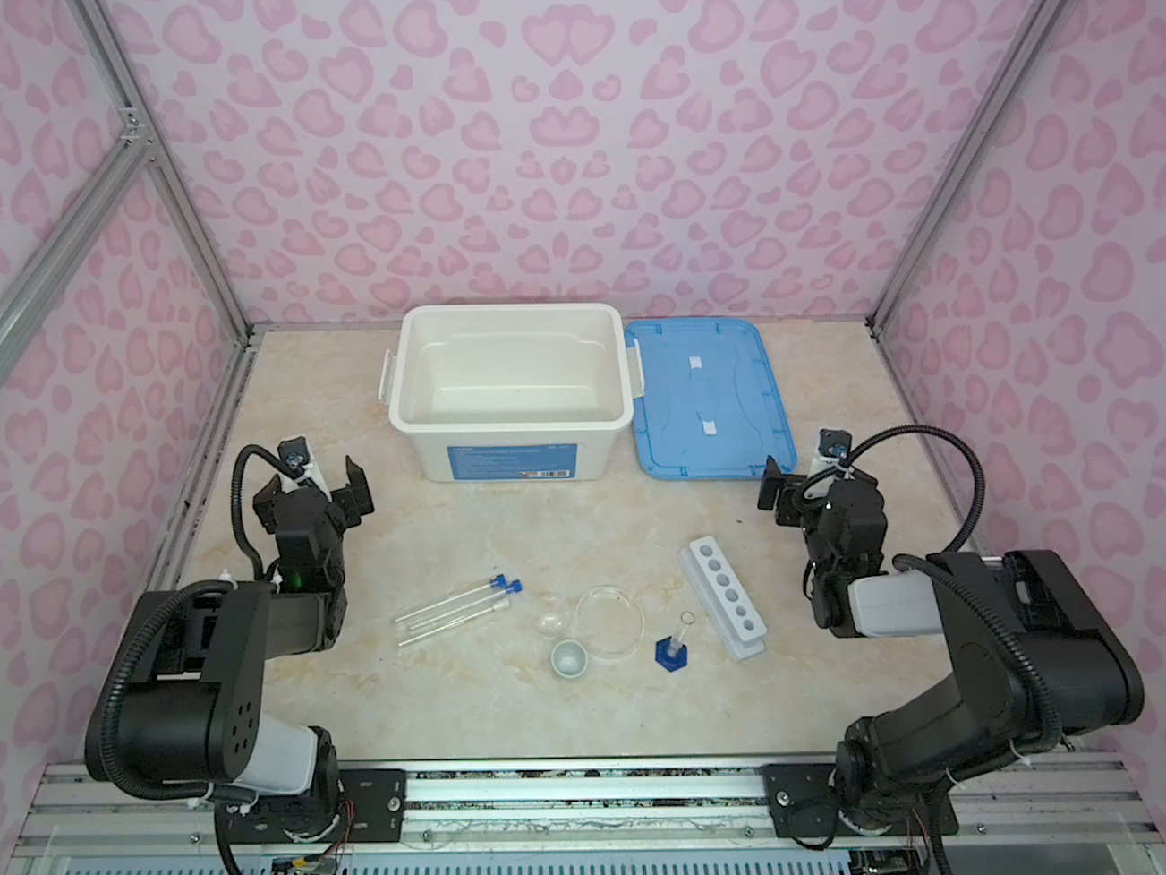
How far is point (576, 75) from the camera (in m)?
0.931
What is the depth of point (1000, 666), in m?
0.456
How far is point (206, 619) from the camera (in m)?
0.513
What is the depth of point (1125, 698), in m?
0.448
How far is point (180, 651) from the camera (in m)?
0.505
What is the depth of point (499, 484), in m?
1.011
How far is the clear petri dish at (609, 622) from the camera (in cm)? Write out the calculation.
Actual size ≈ 9.3 cm
Edges: (609, 584), (609, 659)
Size in the image = 659 − 584 = 75 px
Focal length ≈ 670 px
Distance = focal length × actual size / size in the image = 670 × 9.3 / 75 = 83.1 cm
